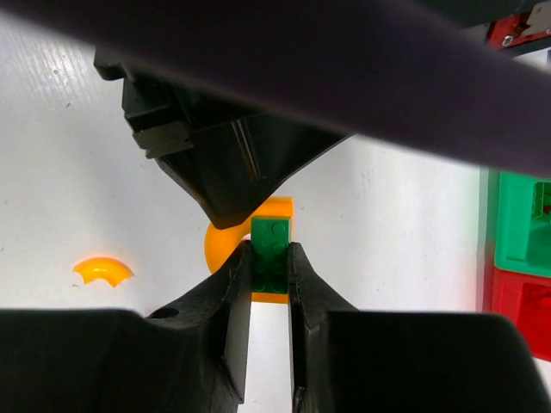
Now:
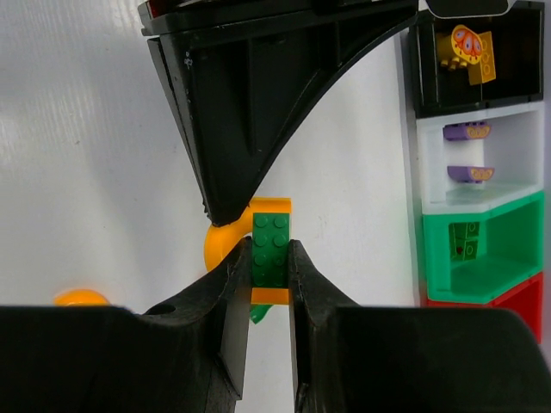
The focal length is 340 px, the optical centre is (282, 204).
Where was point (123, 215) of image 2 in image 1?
[130, 183]
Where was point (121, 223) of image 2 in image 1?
[129, 191]
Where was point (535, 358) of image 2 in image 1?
on the gripper
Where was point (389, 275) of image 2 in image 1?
[447, 237]
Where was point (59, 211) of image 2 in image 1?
[63, 182]
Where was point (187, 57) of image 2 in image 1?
moved
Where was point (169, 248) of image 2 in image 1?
[183, 215]
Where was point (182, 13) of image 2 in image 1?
moved
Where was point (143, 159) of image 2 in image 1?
hidden
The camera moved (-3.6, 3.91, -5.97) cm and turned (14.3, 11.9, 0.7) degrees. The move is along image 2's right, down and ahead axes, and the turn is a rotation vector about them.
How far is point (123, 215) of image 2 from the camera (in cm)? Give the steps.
Match in image 1: (130, 183)
Lens distortion: small
With the camera's turn undone = (130, 183) rotated by (-14.3, -11.9, -0.7) degrees = (31, 274)
Shift in x = 31 - 123 = -92 px
Pixels from centre = 31 - 282 = -251 px
Depth = (focal length * move right - pixels from centre * move ahead) / shift = (340 * (-3.6) - (-251) * (-5.97)) / (-92) = (-1224 - 1498.47) / (-92) = -2722.47 / (-92) = 29.6 cm
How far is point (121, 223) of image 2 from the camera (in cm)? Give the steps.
Match in image 1: (129, 191)
Lens distortion: small
With the camera's turn undone = (129, 191) rotated by (-14.3, -11.9, -0.7) degrees = (29, 284)
Shift in x = 29 - 121 = -92 px
Pixels from centre = 29 - 282 = -253 px
Depth = (focal length * move right - pixels from centre * move ahead) / shift = (340 * (-3.6) - (-253) * (-5.97)) / (-92) = (-1224 - 1510.41) / (-92) = -2734.41 / (-92) = 29.7 cm
